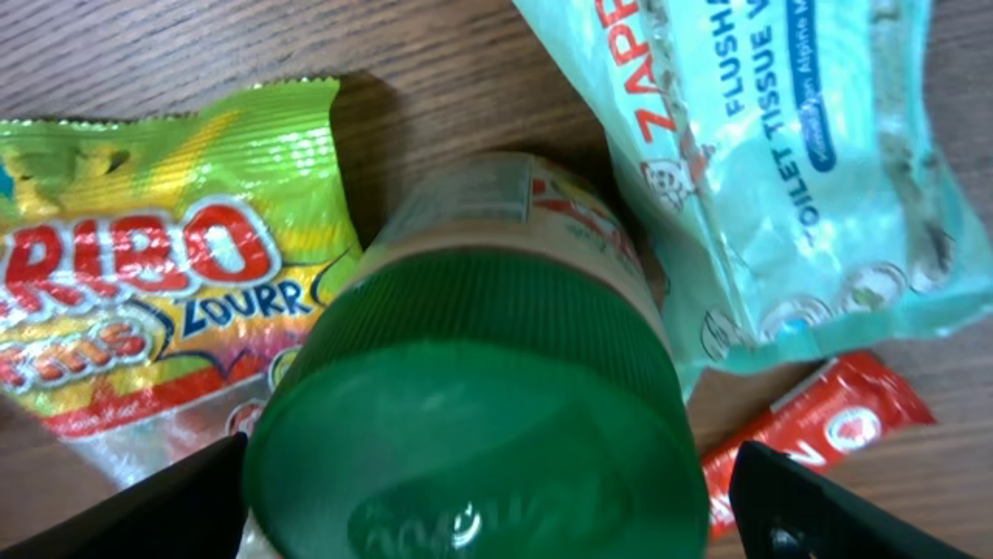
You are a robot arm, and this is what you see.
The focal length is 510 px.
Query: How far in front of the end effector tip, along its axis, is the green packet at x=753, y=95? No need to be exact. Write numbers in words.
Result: two centimetres
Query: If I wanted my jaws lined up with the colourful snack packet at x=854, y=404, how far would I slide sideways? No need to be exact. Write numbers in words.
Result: right by eleven centimetres
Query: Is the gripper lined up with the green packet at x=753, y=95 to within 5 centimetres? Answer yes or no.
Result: no
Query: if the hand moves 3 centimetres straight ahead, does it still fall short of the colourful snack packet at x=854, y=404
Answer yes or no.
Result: yes
